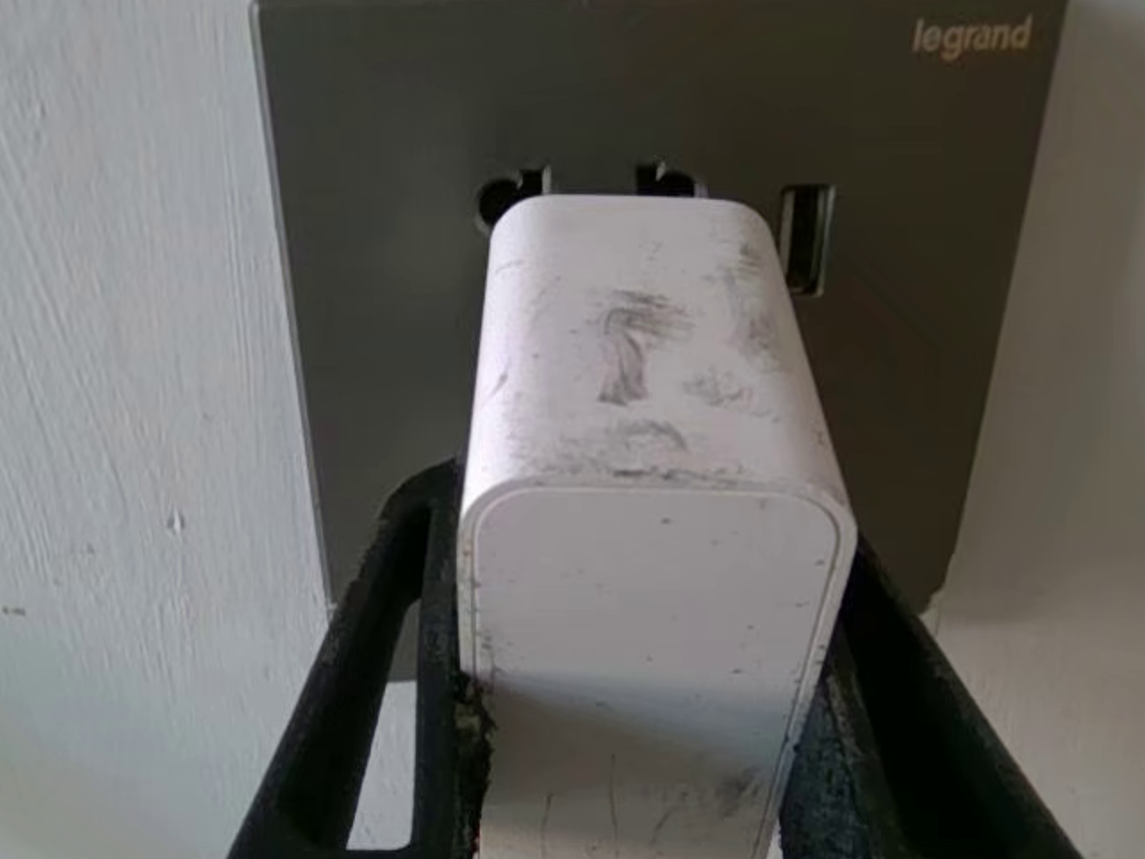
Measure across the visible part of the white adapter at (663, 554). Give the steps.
True size: about 3.0 cm
Edges: (459, 542), (849, 565)
Size in the image = sqrt((849 - 459)^2 + (565 - 542)^2) = 391 px
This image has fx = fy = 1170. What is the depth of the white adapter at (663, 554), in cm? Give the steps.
Depth = focal length * true size / size in the image = 1170 * 3.0 / 391 = 9.0 cm
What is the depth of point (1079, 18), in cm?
13.0
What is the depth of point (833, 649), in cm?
9.9
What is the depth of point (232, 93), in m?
0.130
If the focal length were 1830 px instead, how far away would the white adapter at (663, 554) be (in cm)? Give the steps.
Depth = focal length * true size / size in the image = 1830 * 3.0 / 391 = 14.0 cm
